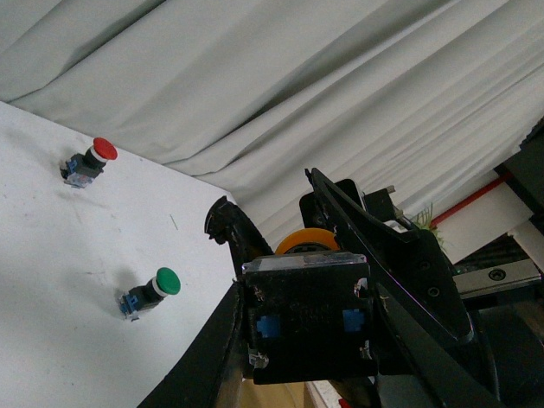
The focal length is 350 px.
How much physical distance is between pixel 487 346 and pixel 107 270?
0.439m

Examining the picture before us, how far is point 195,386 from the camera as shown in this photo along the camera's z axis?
2.43 inches

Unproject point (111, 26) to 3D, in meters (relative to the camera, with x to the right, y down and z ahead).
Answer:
(-0.203, -0.225, 0.435)

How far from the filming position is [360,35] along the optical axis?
685 mm

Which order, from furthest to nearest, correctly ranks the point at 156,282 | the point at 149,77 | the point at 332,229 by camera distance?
1. the point at 149,77
2. the point at 156,282
3. the point at 332,229

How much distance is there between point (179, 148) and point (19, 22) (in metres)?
0.379

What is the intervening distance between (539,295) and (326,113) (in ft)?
2.381

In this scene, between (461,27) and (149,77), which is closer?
(149,77)

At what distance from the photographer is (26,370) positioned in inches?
11.90

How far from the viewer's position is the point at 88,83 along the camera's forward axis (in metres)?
0.491

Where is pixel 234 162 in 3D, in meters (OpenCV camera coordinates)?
(-0.095, -0.107, 0.888)

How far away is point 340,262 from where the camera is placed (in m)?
0.089

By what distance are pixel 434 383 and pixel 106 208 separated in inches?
21.50

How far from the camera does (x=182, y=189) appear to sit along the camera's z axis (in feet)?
2.673

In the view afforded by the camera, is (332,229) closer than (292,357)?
No

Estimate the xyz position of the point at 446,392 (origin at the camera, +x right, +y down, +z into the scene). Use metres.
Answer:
(0.032, 0.034, 0.062)

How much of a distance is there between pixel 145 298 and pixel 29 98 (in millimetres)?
325

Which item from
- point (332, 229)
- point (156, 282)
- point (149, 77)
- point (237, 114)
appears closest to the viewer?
point (332, 229)

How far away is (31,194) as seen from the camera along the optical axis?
421 mm

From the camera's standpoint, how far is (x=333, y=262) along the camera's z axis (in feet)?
0.294

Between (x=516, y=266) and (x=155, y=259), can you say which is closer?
(x=516, y=266)

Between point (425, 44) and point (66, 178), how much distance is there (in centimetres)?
75.9

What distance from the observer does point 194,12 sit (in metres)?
0.466
